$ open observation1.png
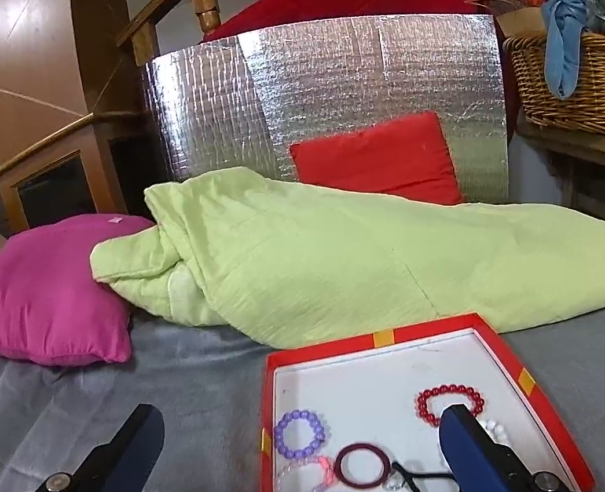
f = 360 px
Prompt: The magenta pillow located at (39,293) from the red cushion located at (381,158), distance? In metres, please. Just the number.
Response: 0.806

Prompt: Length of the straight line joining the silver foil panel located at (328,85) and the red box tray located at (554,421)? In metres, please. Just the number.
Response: 0.900

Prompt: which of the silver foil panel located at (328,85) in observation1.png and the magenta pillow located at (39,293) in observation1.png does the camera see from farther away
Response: silver foil panel

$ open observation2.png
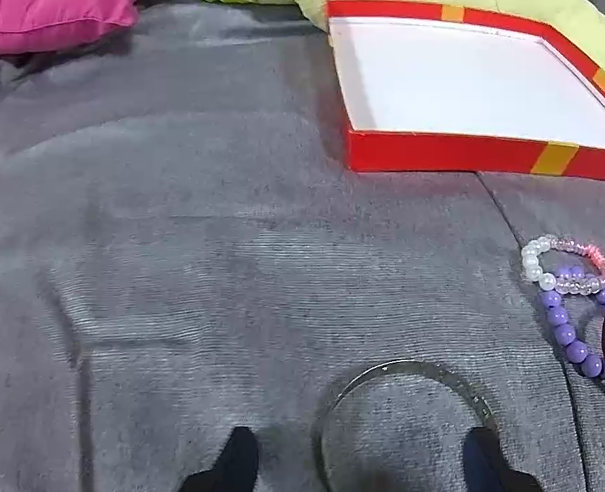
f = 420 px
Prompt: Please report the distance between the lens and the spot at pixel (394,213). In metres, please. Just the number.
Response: 0.202

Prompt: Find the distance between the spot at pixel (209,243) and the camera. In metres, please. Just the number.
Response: 0.184

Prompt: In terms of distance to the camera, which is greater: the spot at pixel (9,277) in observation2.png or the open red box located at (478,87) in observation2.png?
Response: open red box located at (478,87) in observation2.png

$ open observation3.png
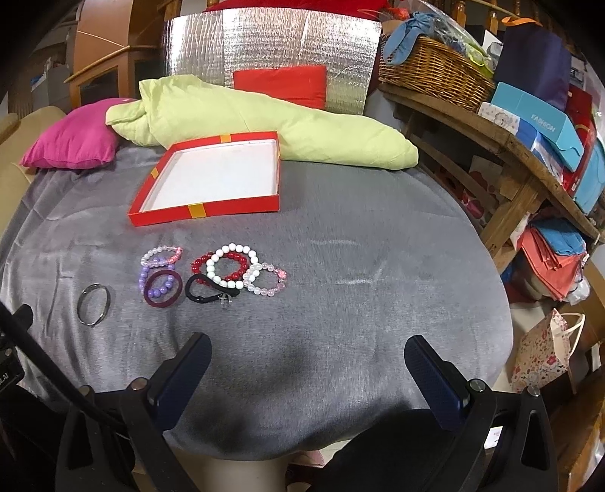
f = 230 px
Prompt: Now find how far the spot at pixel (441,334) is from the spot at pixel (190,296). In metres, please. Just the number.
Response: 0.310

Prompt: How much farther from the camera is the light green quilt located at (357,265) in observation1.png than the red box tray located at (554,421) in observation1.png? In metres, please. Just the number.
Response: 0.189

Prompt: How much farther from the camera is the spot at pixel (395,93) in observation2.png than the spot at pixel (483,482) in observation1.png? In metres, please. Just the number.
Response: 0.235

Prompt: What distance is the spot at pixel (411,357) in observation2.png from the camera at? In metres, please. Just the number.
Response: 0.145

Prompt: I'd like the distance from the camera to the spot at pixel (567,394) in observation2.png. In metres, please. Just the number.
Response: 0.133

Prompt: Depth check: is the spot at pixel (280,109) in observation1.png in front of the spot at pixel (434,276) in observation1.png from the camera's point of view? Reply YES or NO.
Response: NO

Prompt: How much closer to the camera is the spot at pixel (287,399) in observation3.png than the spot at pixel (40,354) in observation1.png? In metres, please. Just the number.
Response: 0.213

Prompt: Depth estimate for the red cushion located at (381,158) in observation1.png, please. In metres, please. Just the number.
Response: 0.883

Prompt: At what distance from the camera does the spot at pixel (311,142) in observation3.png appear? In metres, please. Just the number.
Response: 0.481

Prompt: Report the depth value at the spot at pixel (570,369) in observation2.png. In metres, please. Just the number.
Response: 0.140

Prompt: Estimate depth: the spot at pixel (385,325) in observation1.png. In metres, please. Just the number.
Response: 0.421

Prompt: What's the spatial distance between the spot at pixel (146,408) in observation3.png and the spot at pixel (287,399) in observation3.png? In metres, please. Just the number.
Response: 0.173

